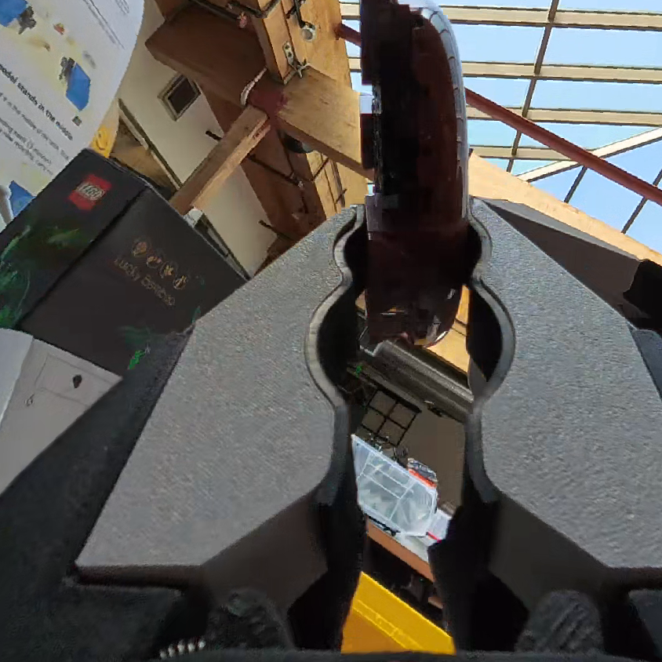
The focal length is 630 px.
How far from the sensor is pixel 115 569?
7.1 cm

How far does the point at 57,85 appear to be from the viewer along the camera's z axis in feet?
1.461

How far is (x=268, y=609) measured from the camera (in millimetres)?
64

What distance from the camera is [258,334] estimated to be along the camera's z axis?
0.097 metres

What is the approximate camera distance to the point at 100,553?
0.238 feet
